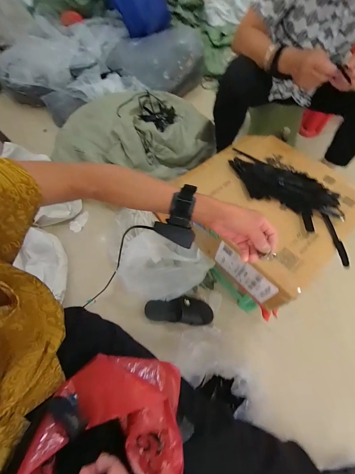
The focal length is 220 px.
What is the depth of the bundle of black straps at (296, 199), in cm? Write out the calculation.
Opposite edges: (228, 161), (344, 246)
Physical size ≈ 35.5 cm
Apparent size = √((344 − 228)² + (246 − 161)²) = 144 px
Distance = focal length × physical size / apparent size = 220 × 35.5 / 144 = 54.2 cm
